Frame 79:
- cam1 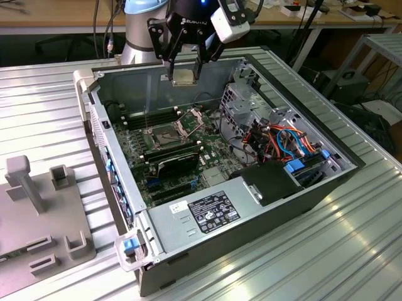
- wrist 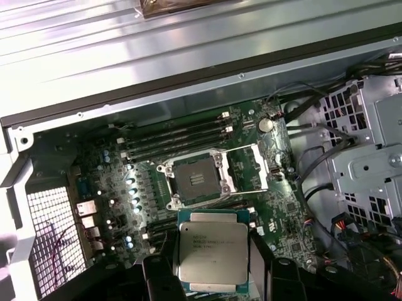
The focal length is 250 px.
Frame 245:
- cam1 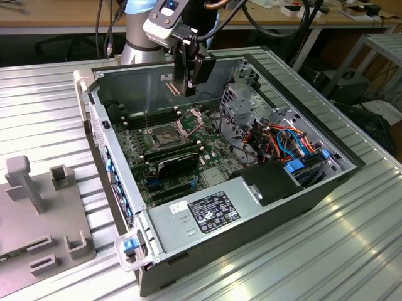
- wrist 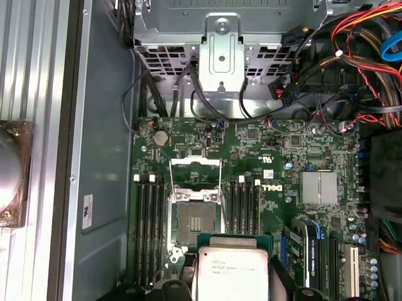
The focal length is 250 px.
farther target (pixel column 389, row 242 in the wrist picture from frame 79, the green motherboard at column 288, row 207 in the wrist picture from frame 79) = green motherboard at column 288, row 207 in the wrist picture from frame 79
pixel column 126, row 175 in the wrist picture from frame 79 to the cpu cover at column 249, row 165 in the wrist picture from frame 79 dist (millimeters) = 173
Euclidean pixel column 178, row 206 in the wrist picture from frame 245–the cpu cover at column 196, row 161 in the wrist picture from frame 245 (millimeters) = 64
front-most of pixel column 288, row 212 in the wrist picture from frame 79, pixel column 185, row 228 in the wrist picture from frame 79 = pixel column 185, row 228 in the wrist picture from frame 79
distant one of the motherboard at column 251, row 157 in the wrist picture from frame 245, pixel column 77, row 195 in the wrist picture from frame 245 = motherboard at column 251, row 157 in the wrist picture from frame 245
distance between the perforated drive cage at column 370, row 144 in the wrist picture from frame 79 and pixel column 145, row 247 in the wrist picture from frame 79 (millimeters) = 308
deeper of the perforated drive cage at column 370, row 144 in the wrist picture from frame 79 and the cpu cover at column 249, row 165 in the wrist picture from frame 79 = cpu cover
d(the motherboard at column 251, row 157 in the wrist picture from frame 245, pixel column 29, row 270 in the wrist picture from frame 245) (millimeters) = 364
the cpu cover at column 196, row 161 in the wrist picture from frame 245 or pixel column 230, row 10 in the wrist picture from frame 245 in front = pixel column 230, row 10 in the wrist picture from frame 245
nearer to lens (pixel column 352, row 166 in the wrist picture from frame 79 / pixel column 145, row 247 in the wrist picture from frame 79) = pixel column 352, row 166 in the wrist picture from frame 79
